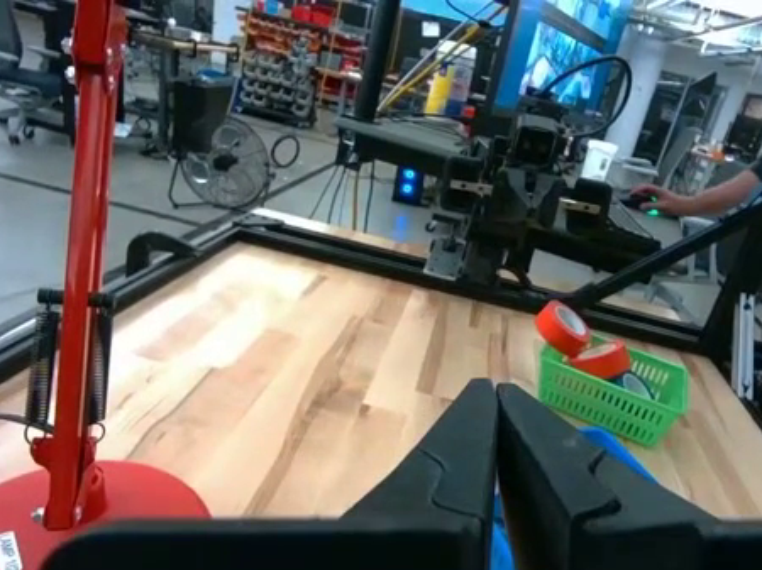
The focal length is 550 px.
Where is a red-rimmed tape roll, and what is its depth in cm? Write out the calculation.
Position in the image: (563, 328)
Edges: (543, 309), (583, 348)
Span in pixels = sqrt((583 - 543)^2 + (348 - 309)^2) = 56 px
True span ≈ 6.6 cm
Distance = focal length * true span / span in pixels = 550 * 6.6 / 56 = 64.8 cm
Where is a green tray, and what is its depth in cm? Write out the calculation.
Position in the image: (578, 394)
Edges: (541, 362), (683, 412)
Span in pixels = sqrt((683 - 541)^2 + (412 - 362)^2) = 151 px
True span ≈ 16.1 cm
Distance = focal length * true span / span in pixels = 550 * 16.1 / 151 = 58.6 cm
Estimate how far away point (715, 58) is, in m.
3.711
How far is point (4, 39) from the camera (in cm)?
333.1
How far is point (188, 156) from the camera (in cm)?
352.5
